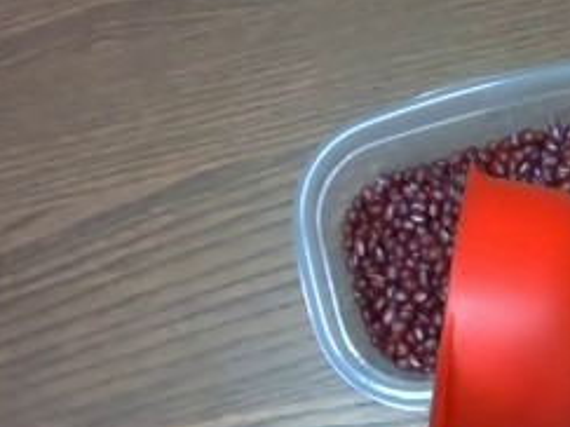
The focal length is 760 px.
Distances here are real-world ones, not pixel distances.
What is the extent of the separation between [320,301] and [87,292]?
5.93 inches

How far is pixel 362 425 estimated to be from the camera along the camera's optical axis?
342 mm

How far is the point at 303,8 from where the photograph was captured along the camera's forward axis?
402 millimetres

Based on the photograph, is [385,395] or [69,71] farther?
[69,71]

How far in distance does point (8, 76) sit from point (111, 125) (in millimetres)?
63

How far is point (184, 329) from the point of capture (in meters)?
0.376

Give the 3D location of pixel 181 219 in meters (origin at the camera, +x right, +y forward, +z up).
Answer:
(-0.047, 0.391, -0.004)

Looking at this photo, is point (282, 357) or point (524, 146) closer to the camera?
point (524, 146)

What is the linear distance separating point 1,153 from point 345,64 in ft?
0.584

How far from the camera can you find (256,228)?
1.244ft

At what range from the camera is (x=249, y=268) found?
37.5 cm

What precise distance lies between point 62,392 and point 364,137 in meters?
0.196

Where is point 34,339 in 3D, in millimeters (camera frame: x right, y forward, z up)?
(-116, 395, -61)

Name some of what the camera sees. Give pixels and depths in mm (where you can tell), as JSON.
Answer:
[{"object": "orange-red scoop", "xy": [526, 334]}, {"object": "dark red beans", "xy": [399, 261], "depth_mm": 315}]

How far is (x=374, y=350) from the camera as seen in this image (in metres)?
0.293

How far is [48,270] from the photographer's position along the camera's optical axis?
402mm

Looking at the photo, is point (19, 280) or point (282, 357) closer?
point (282, 357)

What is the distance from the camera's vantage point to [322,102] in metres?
0.387
